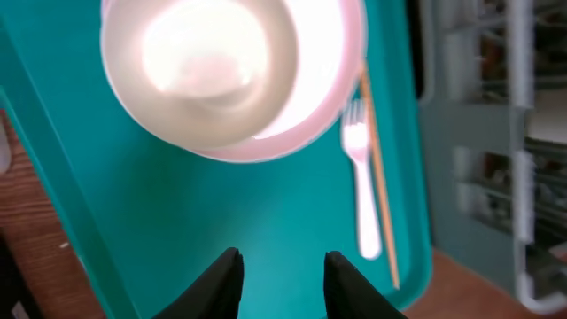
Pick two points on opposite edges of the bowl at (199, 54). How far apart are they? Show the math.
True size ~ 12.9 cm
Opposite edges: (106, 75), (296, 75)
Size in the image = 296 - 106 = 190 px
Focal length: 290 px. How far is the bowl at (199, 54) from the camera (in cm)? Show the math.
Depth = focal length * true size / size in the image = 290 * 12.9 / 190 = 19.7 cm
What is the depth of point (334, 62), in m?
0.237
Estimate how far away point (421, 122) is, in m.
0.255
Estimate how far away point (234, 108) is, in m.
0.231
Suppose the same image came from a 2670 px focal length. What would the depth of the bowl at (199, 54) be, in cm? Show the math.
Depth = focal length * true size / size in the image = 2670 * 12.9 / 190 = 181.3 cm
